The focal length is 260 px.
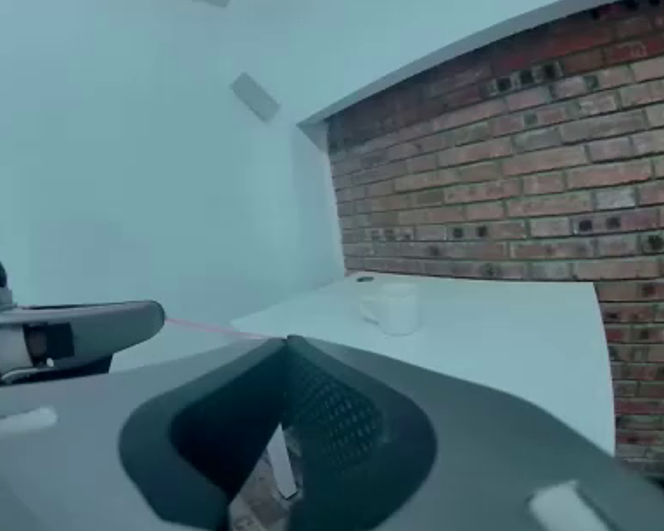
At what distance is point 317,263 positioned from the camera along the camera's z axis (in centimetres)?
108.8

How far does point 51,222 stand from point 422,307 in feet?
3.670

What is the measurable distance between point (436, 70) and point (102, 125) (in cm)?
112.5

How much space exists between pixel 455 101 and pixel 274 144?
709 mm

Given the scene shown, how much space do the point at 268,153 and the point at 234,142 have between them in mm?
162

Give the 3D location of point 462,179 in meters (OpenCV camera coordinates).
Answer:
(0.408, -0.251, 0.749)

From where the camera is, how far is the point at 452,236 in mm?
820

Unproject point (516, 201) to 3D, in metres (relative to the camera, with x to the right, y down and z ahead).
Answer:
(0.523, -0.159, 0.662)

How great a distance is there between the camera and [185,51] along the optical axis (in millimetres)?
711

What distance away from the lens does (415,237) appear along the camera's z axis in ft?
2.989

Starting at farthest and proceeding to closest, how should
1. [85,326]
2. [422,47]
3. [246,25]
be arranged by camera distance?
[246,25] > [422,47] > [85,326]

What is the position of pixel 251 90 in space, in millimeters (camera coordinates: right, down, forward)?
(-312, -703, 872)

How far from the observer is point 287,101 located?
907mm

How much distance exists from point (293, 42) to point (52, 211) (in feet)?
3.588

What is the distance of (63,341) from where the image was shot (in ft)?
0.312

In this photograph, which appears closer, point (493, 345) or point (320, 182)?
point (493, 345)

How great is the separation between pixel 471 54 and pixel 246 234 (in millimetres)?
988

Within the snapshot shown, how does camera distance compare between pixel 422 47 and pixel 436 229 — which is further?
pixel 436 229

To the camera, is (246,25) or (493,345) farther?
(246,25)

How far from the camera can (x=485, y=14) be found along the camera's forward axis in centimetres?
42.2

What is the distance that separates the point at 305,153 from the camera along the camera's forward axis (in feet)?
3.304

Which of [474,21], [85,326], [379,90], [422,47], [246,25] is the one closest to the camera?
[85,326]

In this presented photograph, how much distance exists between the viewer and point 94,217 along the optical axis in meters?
0.612
